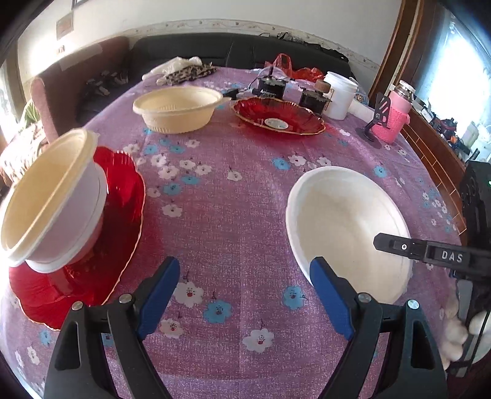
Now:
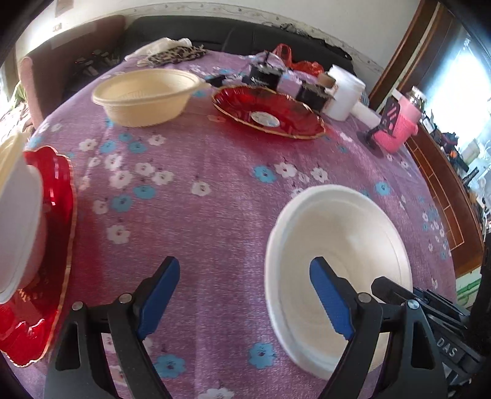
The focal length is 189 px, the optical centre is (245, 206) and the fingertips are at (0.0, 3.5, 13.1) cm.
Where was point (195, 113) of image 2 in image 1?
[218, 121]
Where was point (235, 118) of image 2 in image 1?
[253, 123]
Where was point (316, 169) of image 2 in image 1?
[321, 158]
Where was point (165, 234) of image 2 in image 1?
[212, 207]
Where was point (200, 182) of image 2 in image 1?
[233, 171]
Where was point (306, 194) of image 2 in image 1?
[310, 173]
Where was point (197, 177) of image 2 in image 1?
[230, 168]
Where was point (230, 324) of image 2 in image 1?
[267, 270]
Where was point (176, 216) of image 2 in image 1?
[218, 195]
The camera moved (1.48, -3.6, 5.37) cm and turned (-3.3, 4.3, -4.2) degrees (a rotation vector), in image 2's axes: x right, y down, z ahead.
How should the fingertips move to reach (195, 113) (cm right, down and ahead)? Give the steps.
In image 1: (218, 121)
Lens distortion: too large to triangulate
Depth by eye ≈ 23.6 cm
Right of the camera ≈ -7.0 cm
Down from the camera ≈ -13.2 cm
Offset = (right, down, depth) - fingertips = (-7.0, -13.2, 23.6) - (0.0, 3.5, 13.1) = (-7.0, -16.7, 10.5) cm
Between the fingers? no
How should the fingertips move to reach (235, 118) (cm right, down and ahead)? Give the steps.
In image 1: (253, 123)
Lens distortion: too large to triangulate
Depth by eye ≈ 19.3 cm
Right of the camera ≈ -1.1 cm
Down from the camera ≈ -9.8 cm
Offset = (right, down, depth) - fingertips = (-1.1, -9.8, 19.3) - (0.0, 3.5, 13.1) = (-1.1, -13.3, 6.2) cm
Between the fingers? no
